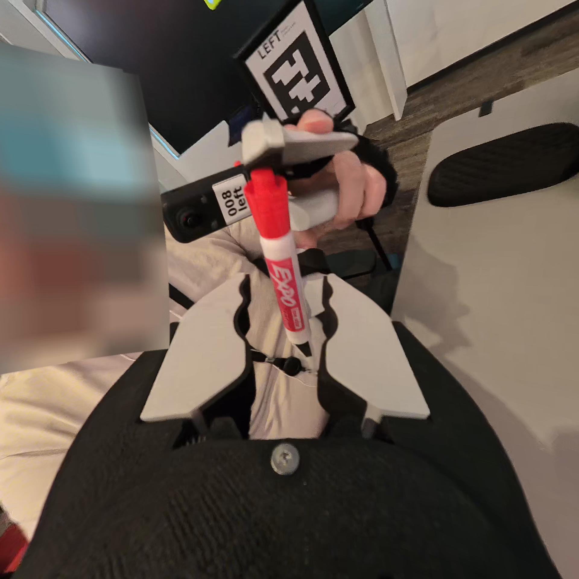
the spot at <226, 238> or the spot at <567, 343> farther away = spot at <226, 238>
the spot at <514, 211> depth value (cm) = 33.9
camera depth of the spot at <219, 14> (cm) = 111.0
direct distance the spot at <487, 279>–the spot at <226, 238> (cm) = 39.7
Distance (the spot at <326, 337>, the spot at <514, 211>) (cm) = 41.4
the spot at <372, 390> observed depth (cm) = 6.8
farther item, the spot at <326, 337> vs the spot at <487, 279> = spot at <487, 279>
